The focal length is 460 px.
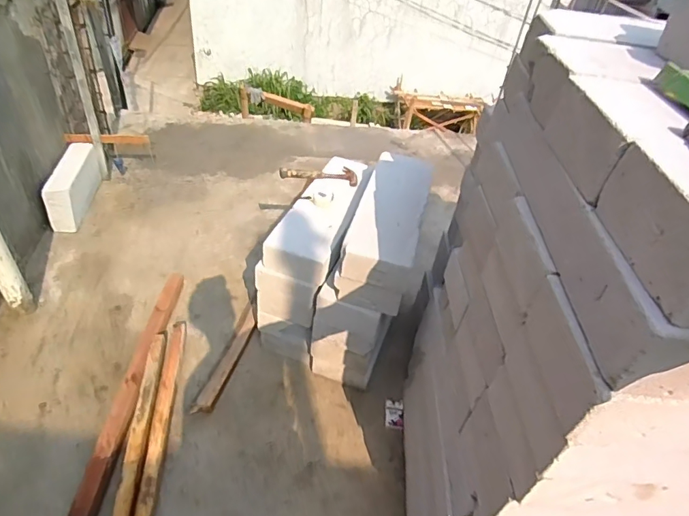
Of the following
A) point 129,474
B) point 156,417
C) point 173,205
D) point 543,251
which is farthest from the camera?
point 173,205

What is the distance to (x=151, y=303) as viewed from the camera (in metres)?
1.881

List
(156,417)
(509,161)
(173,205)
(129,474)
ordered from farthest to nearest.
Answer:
(173,205) > (156,417) > (129,474) > (509,161)

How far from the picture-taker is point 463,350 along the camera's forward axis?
1012 mm

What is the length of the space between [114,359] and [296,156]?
5.547 ft

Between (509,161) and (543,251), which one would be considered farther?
(509,161)

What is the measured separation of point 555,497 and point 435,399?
1.765 ft

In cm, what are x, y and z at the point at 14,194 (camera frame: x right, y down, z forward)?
(-127.9, -24.7, 179.0)

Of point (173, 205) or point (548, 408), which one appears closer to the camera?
point (548, 408)

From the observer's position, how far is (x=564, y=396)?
56.9 cm

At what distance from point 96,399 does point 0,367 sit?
36.1cm

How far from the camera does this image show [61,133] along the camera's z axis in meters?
2.205

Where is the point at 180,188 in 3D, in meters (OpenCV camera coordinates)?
(-0.893, -0.375, 2.507)

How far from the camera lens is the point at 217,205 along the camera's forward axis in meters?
2.431

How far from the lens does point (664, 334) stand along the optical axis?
438 mm

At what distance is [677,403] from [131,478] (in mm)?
1250

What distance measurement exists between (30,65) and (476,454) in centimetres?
221.8

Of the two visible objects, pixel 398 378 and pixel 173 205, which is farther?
pixel 173 205

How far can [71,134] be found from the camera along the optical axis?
2247mm

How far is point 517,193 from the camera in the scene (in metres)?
0.825

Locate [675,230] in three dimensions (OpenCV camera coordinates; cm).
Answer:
(32.2, -2.7, 45.0)

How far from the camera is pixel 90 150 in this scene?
2309mm

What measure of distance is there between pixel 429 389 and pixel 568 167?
2.575ft
